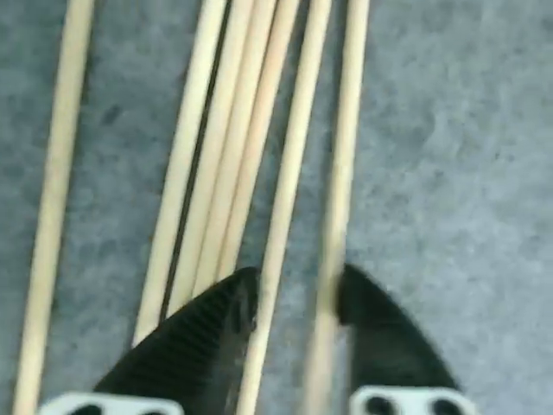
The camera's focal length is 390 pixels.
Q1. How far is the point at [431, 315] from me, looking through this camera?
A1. about 15.3 centimeters

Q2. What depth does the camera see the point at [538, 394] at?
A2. about 16.1 centimeters

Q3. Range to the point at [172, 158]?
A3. about 13.3 centimeters

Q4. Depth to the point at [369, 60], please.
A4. about 13.6 centimeters

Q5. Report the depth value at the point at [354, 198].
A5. about 14.3 centimeters

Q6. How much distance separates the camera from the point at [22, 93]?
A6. about 12.7 centimeters

